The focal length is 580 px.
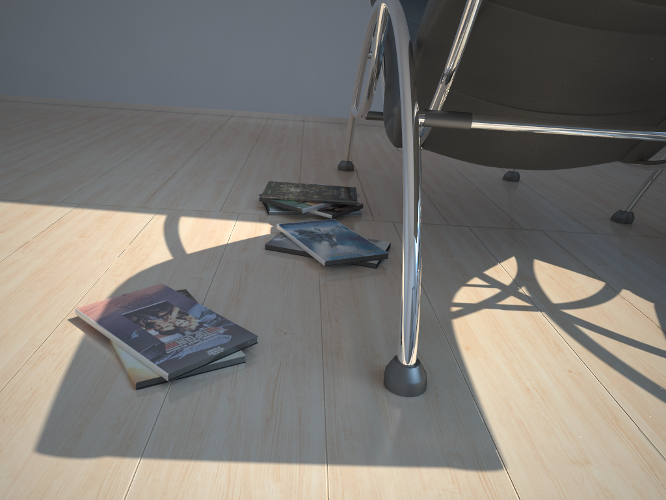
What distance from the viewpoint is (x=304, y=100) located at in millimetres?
3985

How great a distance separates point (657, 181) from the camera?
9.37ft

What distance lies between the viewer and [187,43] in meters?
3.83

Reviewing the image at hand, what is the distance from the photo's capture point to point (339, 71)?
3930 mm

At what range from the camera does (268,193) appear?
189 centimetres

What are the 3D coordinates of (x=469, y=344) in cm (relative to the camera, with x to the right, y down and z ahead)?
(27, 19, 114)

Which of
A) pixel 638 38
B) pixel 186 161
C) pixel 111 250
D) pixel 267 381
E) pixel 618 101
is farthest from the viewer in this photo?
pixel 186 161

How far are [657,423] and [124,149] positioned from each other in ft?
7.92

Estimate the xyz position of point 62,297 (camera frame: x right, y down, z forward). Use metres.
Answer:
(-0.56, 0.10, 1.20)

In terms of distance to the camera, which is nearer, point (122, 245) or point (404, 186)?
point (404, 186)

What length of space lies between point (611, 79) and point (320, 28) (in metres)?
2.97

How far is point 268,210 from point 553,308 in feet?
3.10

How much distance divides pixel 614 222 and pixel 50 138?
8.30ft

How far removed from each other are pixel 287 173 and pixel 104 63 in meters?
2.14

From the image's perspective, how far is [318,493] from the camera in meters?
0.73

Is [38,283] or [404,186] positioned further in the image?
[38,283]

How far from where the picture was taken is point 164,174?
2281 mm

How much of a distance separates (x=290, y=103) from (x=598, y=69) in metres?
3.04

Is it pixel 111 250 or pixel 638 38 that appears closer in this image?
pixel 638 38

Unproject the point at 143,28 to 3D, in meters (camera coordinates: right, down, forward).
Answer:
(-1.25, -1.45, 3.79)

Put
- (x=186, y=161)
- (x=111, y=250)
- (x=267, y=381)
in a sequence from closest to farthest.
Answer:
1. (x=267, y=381)
2. (x=111, y=250)
3. (x=186, y=161)

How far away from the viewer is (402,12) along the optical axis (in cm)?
127

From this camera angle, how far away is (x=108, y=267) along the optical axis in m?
1.37
